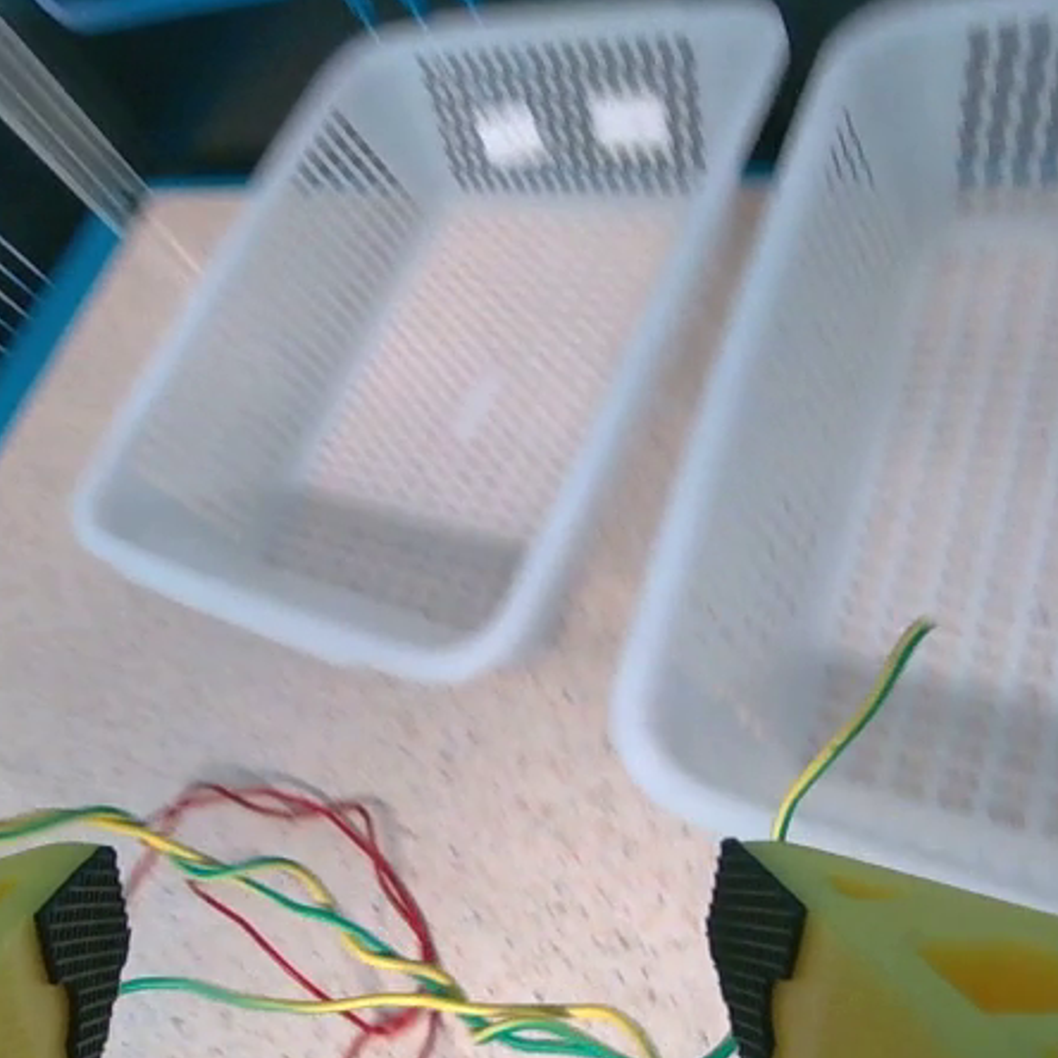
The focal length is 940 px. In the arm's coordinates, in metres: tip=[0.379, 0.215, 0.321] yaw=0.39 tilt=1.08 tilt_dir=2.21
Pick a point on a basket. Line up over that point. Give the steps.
Basket: pixel (358, 461)
Spot straight below the gripper: (775, 1053)
Error right in the picture ≈ -0.163 m
Error up in the picture ≈ 0.303 m
Picture right, in the arm's axes = (cos(yaw), sin(yaw)) = (cos(0.39), sin(0.39)) = (0.925, 0.380)
Picture up, in the arm's axes = (-sin(yaw), cos(yaw)) = (-0.380, 0.925)
Move = error right × picture right + error up × picture up = -0.163 × (0.925, 0.380) + 0.303 × (-0.380, 0.925) = (-0.266, 0.218) m
Target = tip + move = (0.379, 0.215) + (-0.266, 0.218) = (0.113, 0.433) m
Distance to move = √((-0.266)² + 0.218²) = 0.344 m
Lined up already (within 0.02 m)? 0.344 ≥ 0.02, so no
